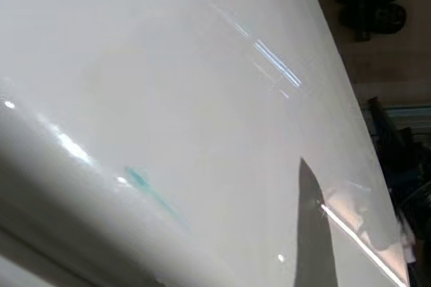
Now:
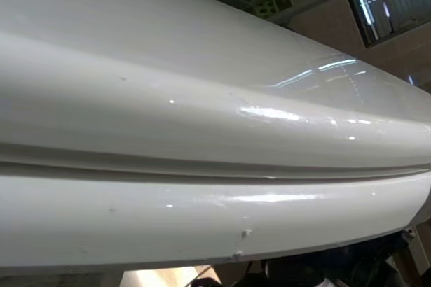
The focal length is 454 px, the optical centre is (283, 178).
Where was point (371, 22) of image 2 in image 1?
out of view
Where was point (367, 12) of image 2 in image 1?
out of view
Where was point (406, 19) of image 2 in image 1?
out of view
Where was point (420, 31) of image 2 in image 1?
out of view
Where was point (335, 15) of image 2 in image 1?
out of view
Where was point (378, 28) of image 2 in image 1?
out of view
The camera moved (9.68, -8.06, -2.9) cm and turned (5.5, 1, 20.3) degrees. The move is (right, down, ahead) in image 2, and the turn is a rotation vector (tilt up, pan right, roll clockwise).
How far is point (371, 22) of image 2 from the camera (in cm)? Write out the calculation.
In image 1: out of view, so can't triangulate
Estimated depth ≈ 152.1 cm
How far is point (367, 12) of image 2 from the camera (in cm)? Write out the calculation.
In image 1: out of view, so can't triangulate
Estimated depth ≈ 151.1 cm
